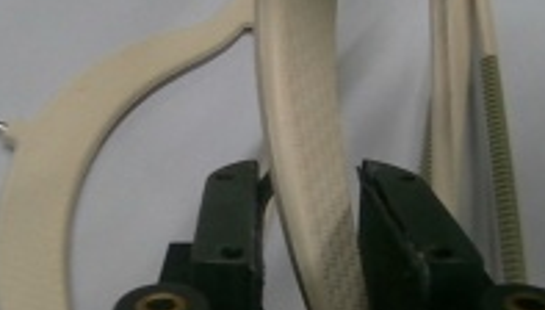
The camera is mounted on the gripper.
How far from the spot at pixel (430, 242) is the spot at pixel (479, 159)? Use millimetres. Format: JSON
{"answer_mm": 136}
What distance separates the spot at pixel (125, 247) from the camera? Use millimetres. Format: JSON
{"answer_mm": 154}
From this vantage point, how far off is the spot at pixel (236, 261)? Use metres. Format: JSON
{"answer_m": 0.08}
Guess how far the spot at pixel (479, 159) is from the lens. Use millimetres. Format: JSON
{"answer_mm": 205}
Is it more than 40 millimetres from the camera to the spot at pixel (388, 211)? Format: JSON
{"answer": true}
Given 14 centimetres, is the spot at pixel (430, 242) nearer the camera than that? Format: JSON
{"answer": true}
